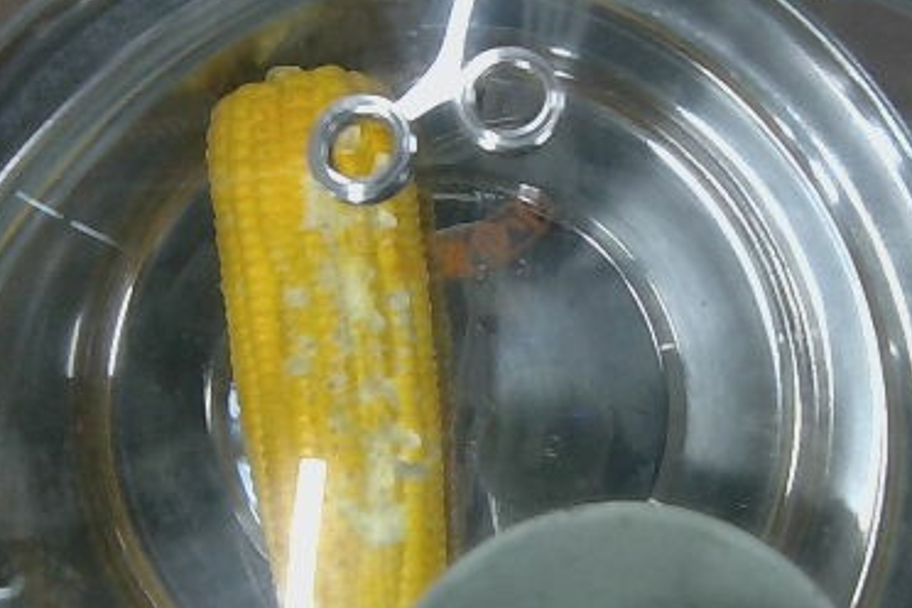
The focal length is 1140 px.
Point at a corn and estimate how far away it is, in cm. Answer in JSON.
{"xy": [324, 273], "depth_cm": 26.6}
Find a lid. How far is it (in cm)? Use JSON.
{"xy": [798, 236], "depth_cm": 25.9}
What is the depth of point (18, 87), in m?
0.216
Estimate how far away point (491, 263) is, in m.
0.283
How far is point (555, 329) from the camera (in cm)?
29.0
